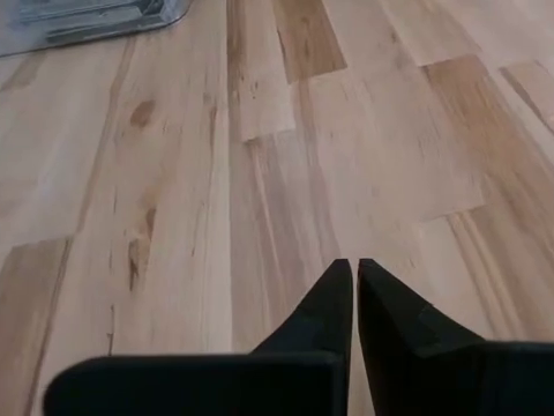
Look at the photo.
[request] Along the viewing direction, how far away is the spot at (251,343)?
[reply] about 6.2 in
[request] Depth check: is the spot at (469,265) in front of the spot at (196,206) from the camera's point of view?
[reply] yes
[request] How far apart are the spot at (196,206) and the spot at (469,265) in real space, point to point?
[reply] about 5.6 in
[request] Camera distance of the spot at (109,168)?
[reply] about 9.9 in
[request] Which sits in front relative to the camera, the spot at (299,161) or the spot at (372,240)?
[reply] the spot at (372,240)
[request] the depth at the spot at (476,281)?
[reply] about 5.8 in
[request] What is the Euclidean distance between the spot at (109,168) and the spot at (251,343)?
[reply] about 6.2 in
